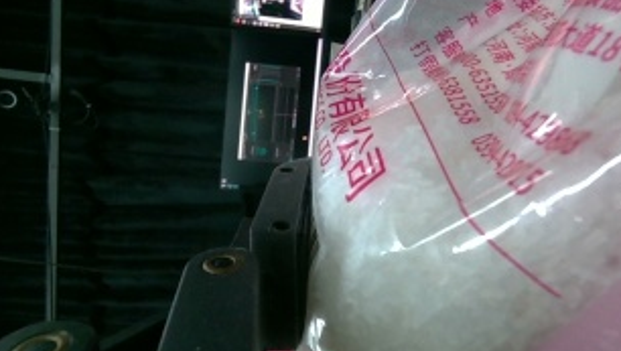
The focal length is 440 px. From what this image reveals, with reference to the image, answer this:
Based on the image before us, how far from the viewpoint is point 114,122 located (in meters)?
2.199

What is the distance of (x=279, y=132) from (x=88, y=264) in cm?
131.4

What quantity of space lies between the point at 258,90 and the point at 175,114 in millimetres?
617

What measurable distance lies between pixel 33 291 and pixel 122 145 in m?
0.922

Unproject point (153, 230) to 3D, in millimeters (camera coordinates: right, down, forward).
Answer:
(-777, 275, 2259)

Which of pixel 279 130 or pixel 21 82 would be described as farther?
pixel 21 82

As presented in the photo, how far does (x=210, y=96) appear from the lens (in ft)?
6.991

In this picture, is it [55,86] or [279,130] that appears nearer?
[279,130]

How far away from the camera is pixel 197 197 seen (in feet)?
7.244

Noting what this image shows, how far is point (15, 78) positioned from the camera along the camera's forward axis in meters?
2.195

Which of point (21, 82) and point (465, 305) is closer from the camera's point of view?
point (465, 305)

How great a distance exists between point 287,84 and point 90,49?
106.1 centimetres

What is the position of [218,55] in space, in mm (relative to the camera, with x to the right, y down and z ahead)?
(-420, -550, 2106)

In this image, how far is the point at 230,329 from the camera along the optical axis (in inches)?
2.39

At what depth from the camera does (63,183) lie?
2264mm

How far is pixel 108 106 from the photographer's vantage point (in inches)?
86.20

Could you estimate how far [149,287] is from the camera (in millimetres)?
2298
